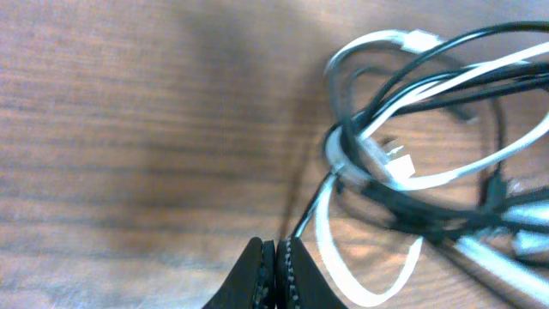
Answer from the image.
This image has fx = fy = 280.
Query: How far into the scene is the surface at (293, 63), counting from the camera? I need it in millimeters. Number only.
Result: 177
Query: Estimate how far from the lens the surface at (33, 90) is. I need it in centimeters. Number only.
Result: 12.8
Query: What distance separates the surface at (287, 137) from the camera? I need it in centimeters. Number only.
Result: 16.7
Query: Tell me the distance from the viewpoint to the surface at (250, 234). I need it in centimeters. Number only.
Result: 15.1
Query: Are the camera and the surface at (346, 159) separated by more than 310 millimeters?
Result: nope
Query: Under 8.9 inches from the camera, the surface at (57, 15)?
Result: yep
